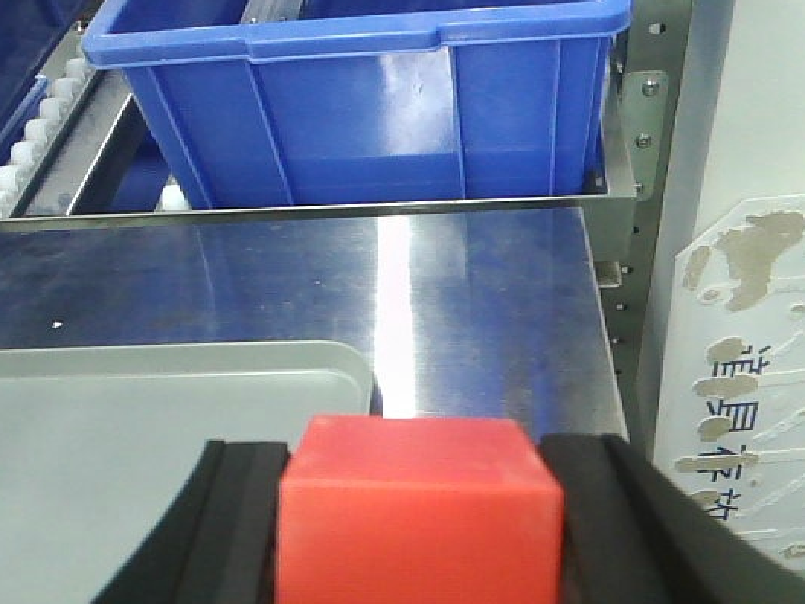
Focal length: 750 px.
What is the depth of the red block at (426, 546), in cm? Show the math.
Physical size: about 3.4 cm
Edges: (276, 546), (563, 546)
Size in pixels = 563 - 276 = 287 px
Distance = focal length * physical size / size in pixels = 750 * 3.4 / 287 = 8.9 cm
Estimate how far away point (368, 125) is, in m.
0.524
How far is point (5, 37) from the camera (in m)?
0.775
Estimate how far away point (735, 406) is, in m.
0.976
